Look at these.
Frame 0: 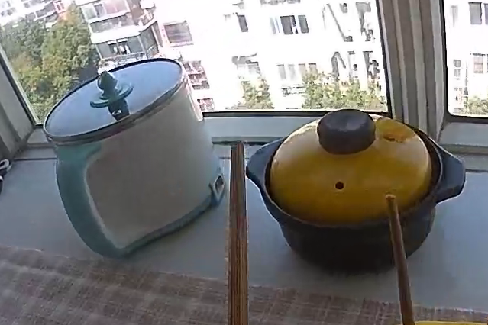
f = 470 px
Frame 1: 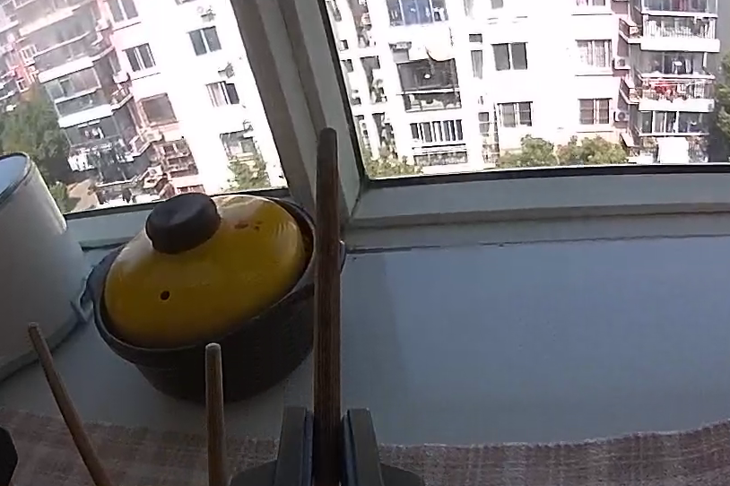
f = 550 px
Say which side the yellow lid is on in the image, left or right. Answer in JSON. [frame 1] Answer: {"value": "left"}
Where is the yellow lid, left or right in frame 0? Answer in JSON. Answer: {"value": "right"}
